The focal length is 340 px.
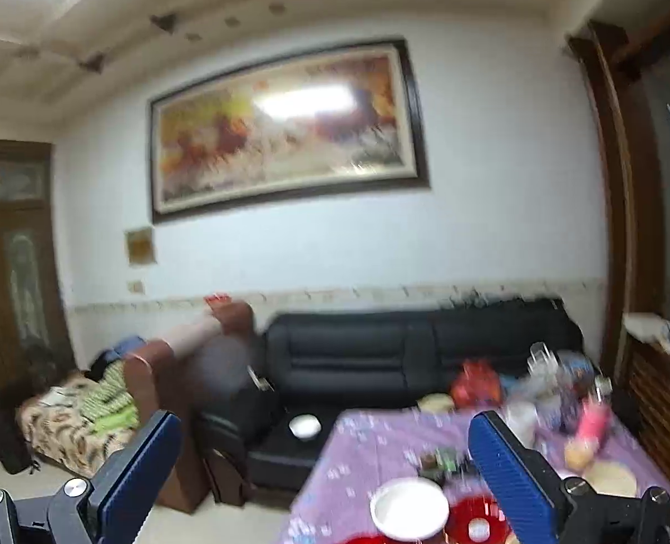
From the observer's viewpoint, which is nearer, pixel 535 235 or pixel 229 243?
pixel 535 235

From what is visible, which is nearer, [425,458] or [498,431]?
[498,431]

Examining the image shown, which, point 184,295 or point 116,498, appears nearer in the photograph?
point 116,498

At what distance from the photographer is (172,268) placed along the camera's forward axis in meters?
2.303

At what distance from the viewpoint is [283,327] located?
6.367 feet

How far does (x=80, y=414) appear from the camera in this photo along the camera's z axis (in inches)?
62.58

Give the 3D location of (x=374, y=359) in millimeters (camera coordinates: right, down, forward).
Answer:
(214, 464, 1778)

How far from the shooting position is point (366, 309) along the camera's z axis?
2.061 meters

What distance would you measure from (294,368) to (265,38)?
2.237m

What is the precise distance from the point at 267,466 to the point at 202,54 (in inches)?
107.90

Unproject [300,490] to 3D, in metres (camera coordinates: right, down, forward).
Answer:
(-0.148, 0.952, 1.279)

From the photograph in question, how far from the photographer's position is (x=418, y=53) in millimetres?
1827

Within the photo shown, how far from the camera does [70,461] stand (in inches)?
55.44

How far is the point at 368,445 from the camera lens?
0.831 meters

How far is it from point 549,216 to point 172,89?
2.764 metres

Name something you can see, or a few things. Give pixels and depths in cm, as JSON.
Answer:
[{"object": "white paper bowl", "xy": [409, 507], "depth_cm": 55.9}, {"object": "purple flowered tablecloth", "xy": [361, 467], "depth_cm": 73.7}, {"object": "smaller red plate", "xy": [476, 525], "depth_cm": 49.3}]

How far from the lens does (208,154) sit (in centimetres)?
214.4

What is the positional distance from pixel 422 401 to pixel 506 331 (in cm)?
59.4
